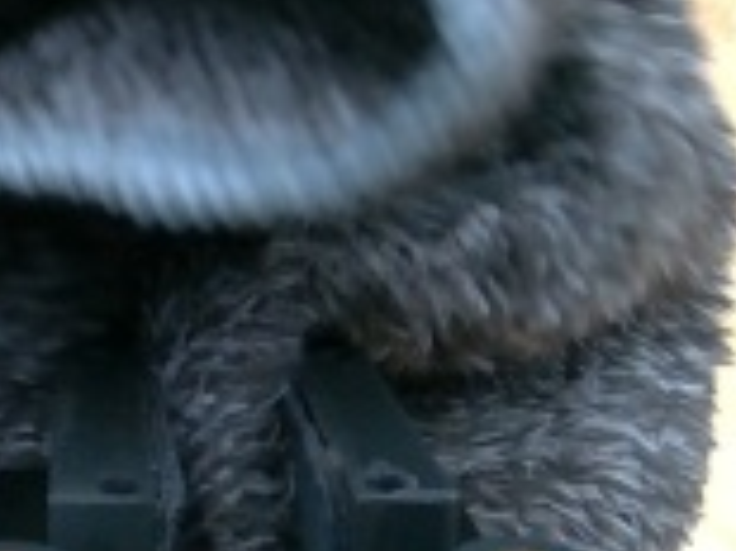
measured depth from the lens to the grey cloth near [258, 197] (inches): 3.0
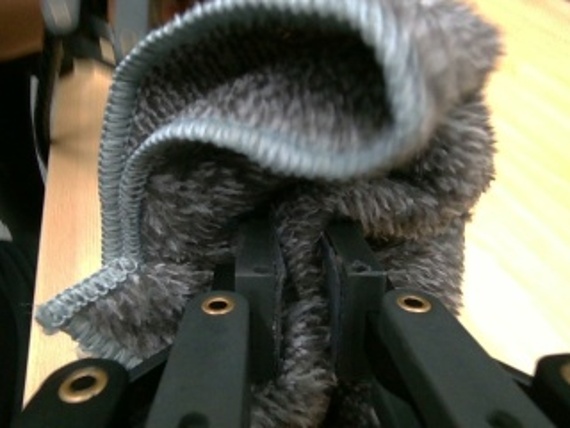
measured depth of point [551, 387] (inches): 2.2
